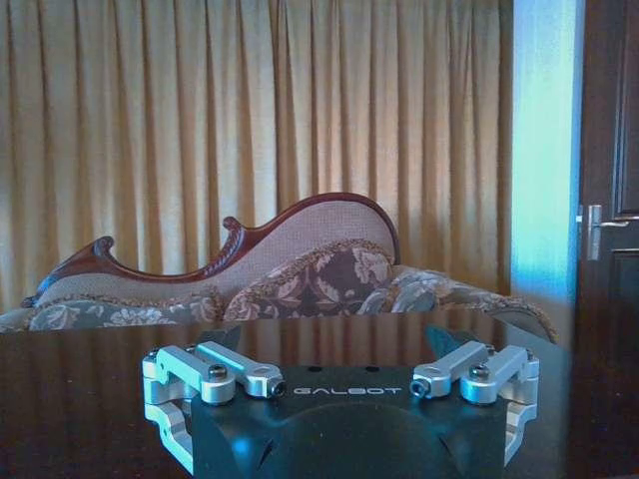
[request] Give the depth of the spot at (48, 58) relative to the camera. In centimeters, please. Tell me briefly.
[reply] The spot at (48, 58) lies at roughly 212.5cm from the camera.
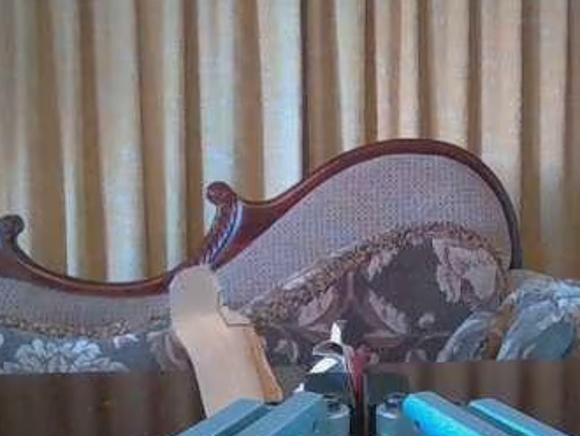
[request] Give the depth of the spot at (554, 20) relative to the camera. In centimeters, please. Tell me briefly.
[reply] The spot at (554, 20) lies at roughly 239.9cm from the camera.
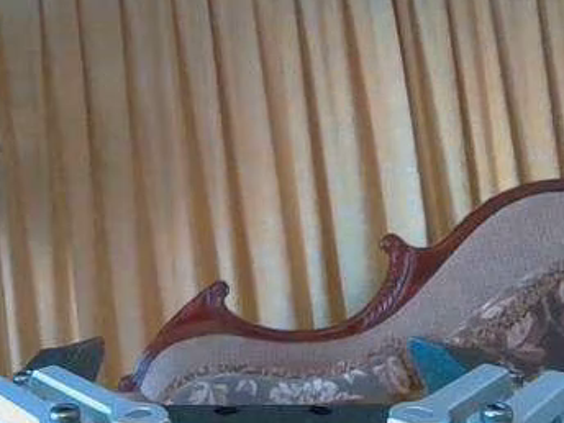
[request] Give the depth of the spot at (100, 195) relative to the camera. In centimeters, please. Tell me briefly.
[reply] The spot at (100, 195) lies at roughly 253.2cm from the camera.
